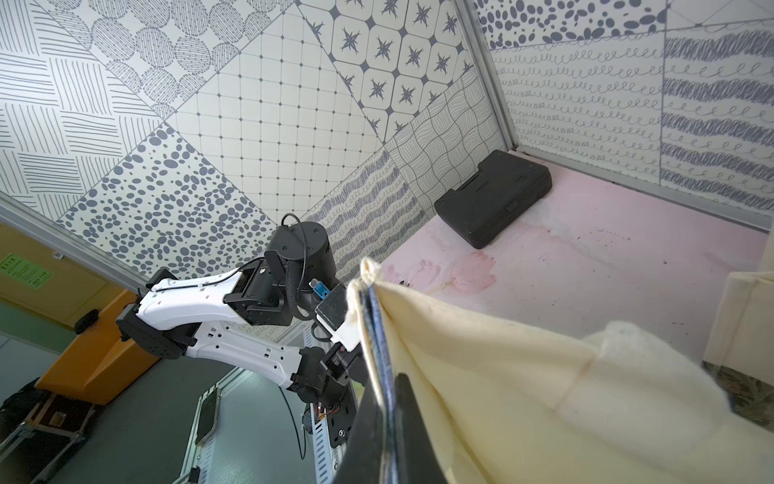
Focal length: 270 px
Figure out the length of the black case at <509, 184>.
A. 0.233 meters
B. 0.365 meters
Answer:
A
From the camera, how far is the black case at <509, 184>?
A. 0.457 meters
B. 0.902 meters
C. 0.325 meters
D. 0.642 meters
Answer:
D
